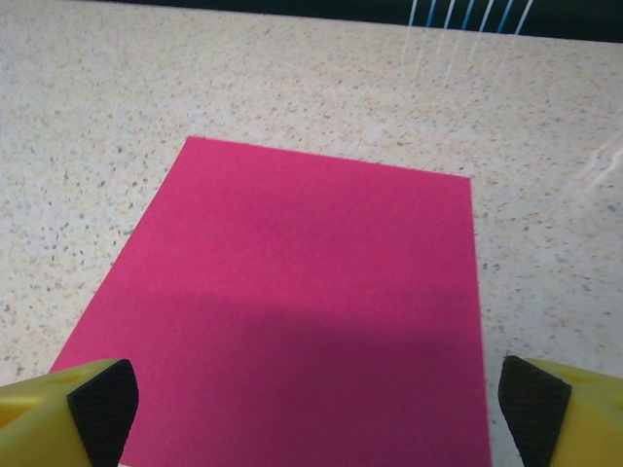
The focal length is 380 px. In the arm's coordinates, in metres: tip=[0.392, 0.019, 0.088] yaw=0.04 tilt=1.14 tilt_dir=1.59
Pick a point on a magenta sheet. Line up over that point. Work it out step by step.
Magenta sheet: at (311, 292)
Where the gripper would land: (311, 443)
Gap right in the picture ≈ 0.001 m
Gap up in the picture ≈ 0.068 m
Picture right, in the arm's axes = (cos(yaw), sin(yaw)) = (cos(0.04), sin(0.04)) = (0.999, 0.040)
Picture up, in the arm's axes = (-sin(yaw), cos(yaw)) = (-0.040, 0.999)
Move = gap right × picture right + gap up × picture up = 0.001 × (0.999, 0.040) + 0.068 × (-0.040, 0.999) = (-0.002, 0.068) m
Target = tip + move = (0.392, 0.019) + (-0.002, 0.068) = (0.390, 0.087) m
Length of the move = √((-0.002)² + 0.068²) = 0.068 m
Lined up before moving (within 0.02 m)? 0.068 ≥ 0.02, so no
